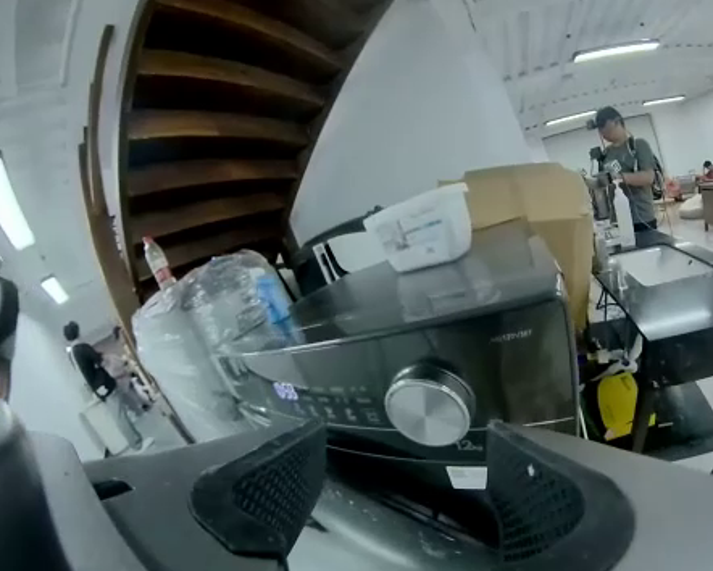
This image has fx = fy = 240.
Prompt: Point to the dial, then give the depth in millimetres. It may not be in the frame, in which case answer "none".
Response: <429, 405>, 148 mm

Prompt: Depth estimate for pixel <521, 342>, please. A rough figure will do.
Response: It's roughly 120 mm from the lens.

